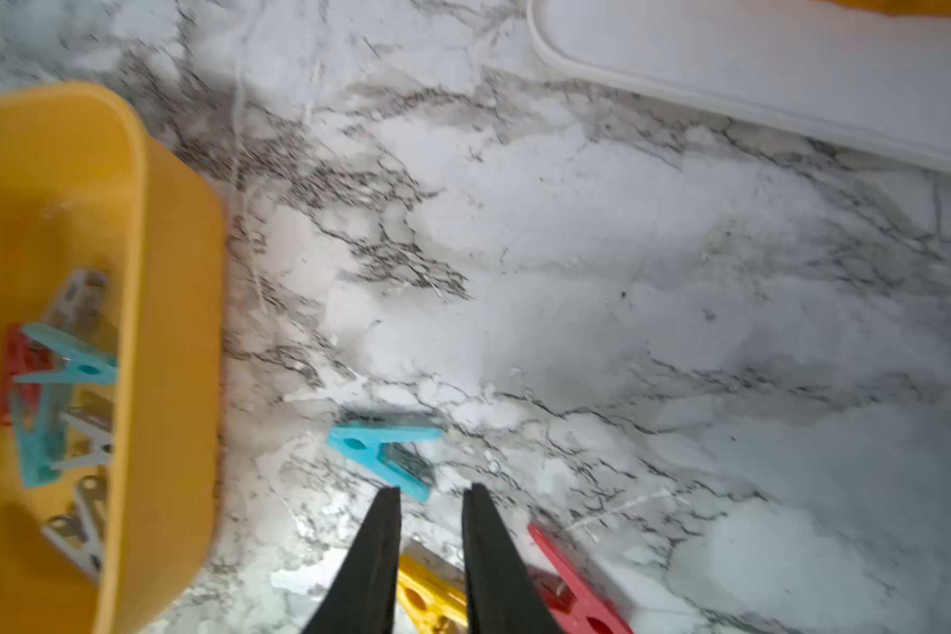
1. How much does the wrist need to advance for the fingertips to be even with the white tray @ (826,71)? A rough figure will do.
About 5in along the axis.
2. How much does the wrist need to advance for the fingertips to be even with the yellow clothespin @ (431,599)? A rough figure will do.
About 1in along the axis.
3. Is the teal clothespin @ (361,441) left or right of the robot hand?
Easy: left.
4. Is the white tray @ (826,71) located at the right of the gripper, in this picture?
Yes.
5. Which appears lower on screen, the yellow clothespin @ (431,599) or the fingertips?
In the photo, the yellow clothespin @ (431,599) appears lower than the fingertips.
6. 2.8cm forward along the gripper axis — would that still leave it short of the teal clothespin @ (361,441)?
Yes.
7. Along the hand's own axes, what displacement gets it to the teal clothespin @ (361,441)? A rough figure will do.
You'd move 1in left, 2in down and 3in forward.
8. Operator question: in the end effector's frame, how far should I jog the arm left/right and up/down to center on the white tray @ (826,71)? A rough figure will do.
The gripper should go 7in right and 4in up.
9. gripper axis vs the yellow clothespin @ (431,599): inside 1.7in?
No.
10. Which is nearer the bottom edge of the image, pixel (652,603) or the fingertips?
Pixel (652,603) is closer to the bottom edge than the fingertips.
